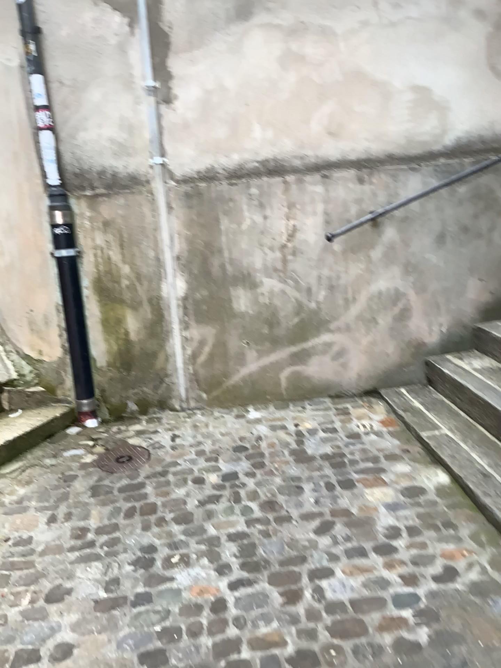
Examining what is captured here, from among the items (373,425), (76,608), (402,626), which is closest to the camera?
(402,626)

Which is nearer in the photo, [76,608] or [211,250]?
[76,608]

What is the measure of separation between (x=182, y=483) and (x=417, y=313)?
5.57ft

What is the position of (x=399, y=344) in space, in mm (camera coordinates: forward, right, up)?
(3295, 888, -105)

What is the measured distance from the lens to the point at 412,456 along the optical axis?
256 cm

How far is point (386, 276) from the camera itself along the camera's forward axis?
3.22 meters

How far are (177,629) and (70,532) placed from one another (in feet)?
2.25

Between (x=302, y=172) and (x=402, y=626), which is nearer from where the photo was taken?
(x=402, y=626)

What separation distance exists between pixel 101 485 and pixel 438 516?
4.70 feet

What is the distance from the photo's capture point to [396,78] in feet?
10.1

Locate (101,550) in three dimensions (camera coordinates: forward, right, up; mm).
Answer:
(2090, -555, -842)

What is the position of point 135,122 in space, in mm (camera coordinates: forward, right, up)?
(3020, -617, 1108)

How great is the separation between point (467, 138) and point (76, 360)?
2546mm

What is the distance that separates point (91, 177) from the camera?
3.05 meters

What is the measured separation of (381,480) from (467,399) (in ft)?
2.38

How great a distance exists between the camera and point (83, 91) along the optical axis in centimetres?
299

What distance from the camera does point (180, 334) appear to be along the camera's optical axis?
319 centimetres

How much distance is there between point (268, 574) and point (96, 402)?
164 centimetres

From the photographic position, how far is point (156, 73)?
2977mm

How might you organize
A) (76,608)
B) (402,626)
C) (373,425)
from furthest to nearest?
(373,425) > (76,608) > (402,626)

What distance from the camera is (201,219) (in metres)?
3.11

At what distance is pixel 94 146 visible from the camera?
303 cm
